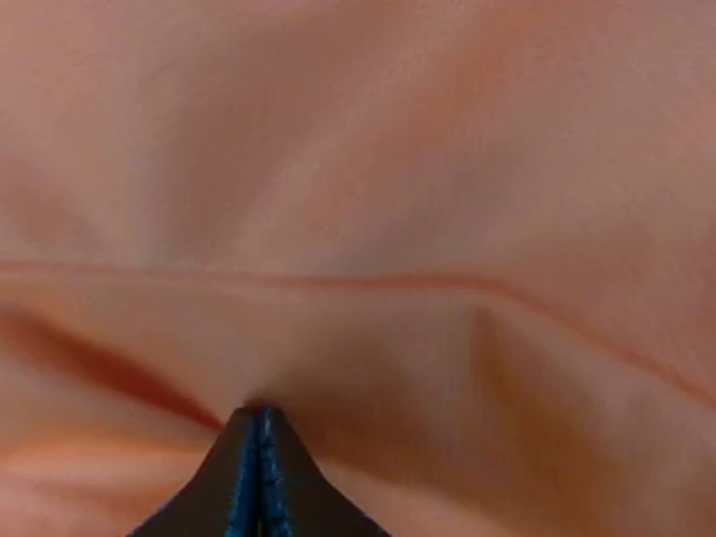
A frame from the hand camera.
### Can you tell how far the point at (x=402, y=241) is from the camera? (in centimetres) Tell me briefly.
From the viewpoint of this photo, the point at (x=402, y=241) is 12.4 centimetres away.

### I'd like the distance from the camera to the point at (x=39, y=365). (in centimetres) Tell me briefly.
The z-distance from the camera to the point at (x=39, y=365) is 14.4 centimetres.

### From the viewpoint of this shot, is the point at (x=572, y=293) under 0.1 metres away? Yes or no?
No.

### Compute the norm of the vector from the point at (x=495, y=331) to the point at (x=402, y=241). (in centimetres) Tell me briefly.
Going straight from the point at (x=495, y=331) to the point at (x=402, y=241) covers 2.0 centimetres.

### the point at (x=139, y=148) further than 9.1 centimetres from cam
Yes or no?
Yes.

